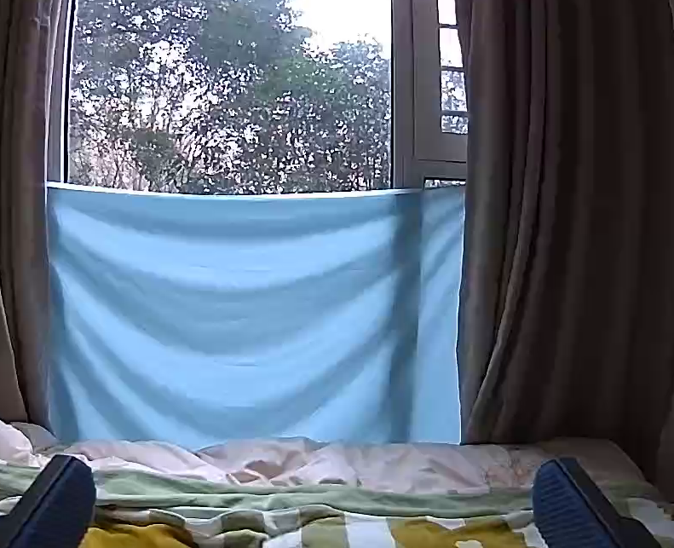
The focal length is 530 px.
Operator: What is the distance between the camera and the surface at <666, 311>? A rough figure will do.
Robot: 1.08 m
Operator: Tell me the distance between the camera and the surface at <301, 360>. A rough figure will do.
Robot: 1.29 m
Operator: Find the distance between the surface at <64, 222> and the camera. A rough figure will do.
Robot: 1.19 m
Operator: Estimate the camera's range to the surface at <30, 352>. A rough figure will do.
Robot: 1.11 m
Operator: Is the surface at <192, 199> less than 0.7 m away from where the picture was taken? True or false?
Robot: false
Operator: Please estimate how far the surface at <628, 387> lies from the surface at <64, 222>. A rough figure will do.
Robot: 1.49 m
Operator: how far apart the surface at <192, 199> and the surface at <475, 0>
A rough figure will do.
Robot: 0.82 m
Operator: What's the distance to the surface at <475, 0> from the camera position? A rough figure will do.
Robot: 1.04 m
